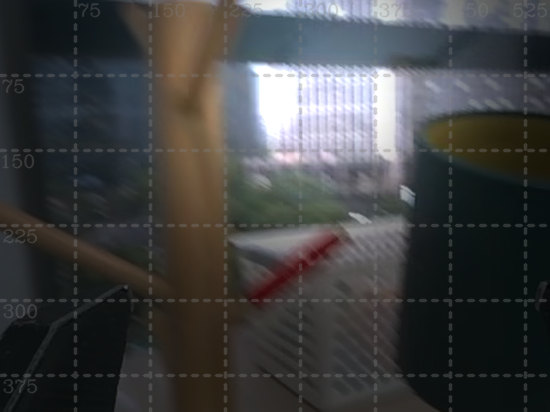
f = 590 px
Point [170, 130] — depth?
Close to 19.4 centimetres.
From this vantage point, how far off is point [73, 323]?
Close to 7.7 centimetres.
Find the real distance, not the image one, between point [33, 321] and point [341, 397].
It comes to 48.6 centimetres.
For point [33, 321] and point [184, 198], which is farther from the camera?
Point [184, 198] is more distant.
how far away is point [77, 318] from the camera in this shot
Roughly 7.9 centimetres.
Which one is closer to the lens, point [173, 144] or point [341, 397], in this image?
Point [173, 144] is in front.
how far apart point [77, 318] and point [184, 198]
Straight line: 11.8 centimetres.
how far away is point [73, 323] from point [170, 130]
Looks like 12.4 centimetres.
